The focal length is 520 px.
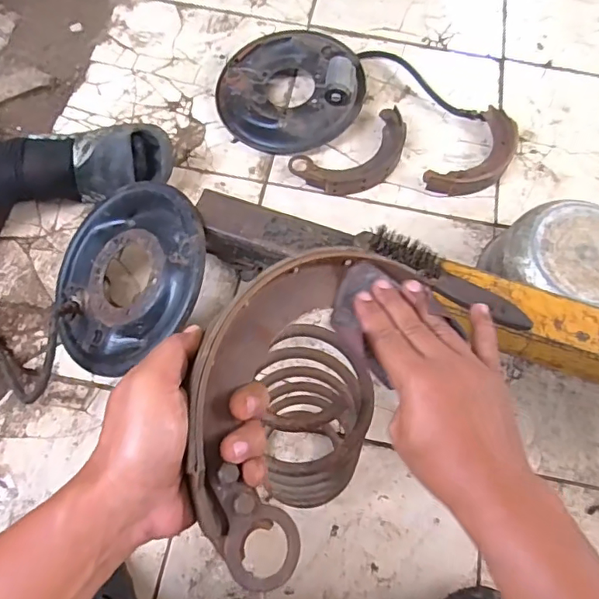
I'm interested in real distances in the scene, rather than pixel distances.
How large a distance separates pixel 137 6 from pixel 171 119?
0.296m

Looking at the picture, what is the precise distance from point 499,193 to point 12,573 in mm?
889

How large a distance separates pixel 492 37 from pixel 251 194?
617mm

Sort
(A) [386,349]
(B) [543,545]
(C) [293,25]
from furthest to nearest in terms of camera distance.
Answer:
(C) [293,25] → (A) [386,349] → (B) [543,545]

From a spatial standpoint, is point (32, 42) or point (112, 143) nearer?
point (112, 143)

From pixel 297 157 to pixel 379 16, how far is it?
1.367ft

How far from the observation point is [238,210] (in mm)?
700

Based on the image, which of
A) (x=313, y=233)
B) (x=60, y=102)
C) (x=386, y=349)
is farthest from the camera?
(x=60, y=102)

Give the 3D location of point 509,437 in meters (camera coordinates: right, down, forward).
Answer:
(0.123, 0.081, 0.304)

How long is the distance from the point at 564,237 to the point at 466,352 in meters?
0.499

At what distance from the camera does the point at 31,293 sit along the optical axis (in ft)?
2.696

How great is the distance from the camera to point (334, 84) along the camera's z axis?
0.896 meters

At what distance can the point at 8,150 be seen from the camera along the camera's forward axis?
78.4 centimetres

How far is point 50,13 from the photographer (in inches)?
40.83

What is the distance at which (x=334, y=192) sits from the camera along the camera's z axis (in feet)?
2.916

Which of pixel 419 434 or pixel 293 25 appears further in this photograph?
pixel 293 25

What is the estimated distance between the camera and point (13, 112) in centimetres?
93.9

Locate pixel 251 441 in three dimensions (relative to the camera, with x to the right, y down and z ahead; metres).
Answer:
(-0.027, 0.081, 0.294)

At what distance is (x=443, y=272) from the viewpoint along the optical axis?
0.638 meters

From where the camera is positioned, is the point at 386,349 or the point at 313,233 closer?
the point at 386,349

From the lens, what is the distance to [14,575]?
0.236m

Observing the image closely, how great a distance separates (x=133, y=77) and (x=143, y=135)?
0.874ft

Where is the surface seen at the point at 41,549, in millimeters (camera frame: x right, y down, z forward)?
(-120, 117, 242)
